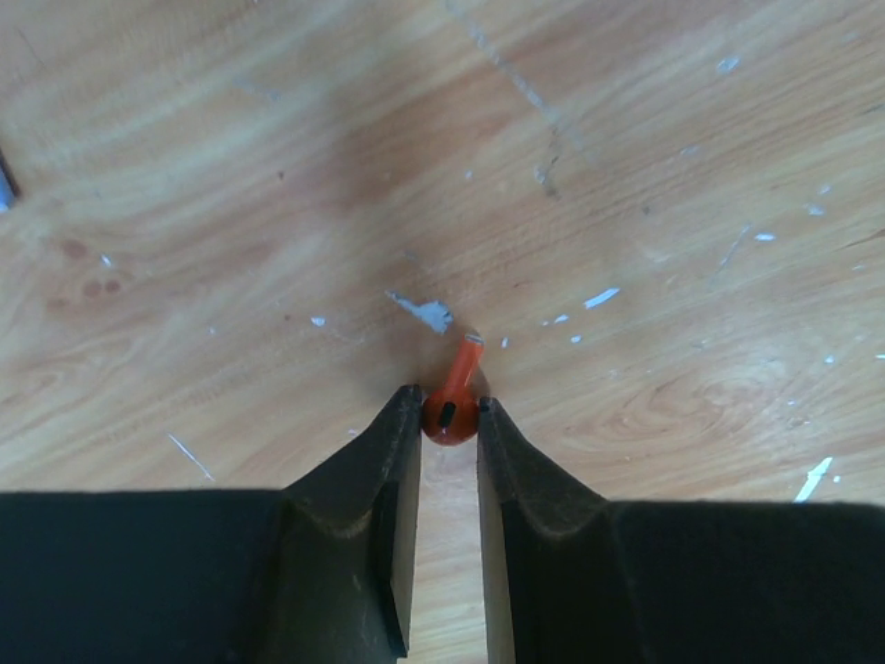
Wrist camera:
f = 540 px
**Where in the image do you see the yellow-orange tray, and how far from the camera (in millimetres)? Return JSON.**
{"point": null, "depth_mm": null}

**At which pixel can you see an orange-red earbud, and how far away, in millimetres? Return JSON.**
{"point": [452, 410], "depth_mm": 143}

